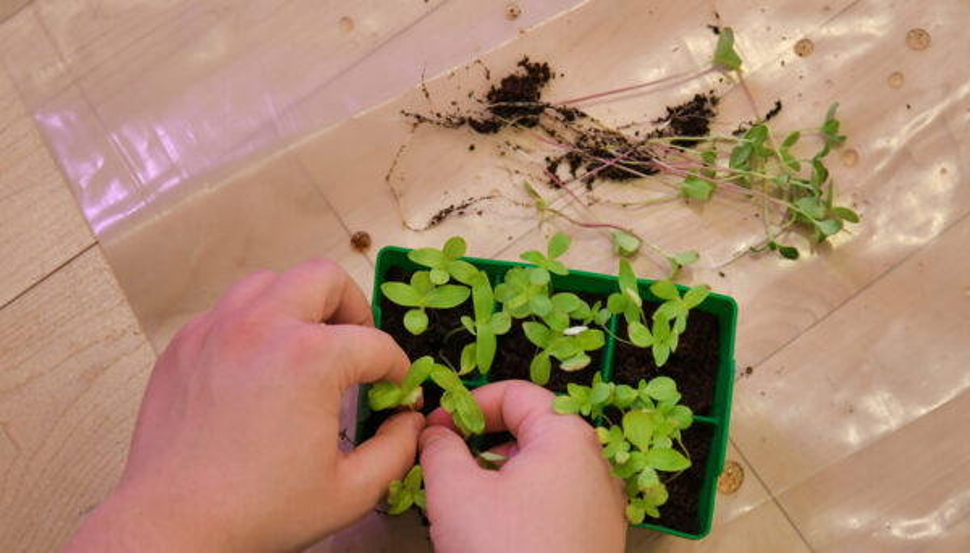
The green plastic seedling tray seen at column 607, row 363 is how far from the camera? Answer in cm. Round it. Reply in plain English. In this image, the depth of the green plastic seedling tray seen at column 607, row 363 is roughly 46 centimetres.
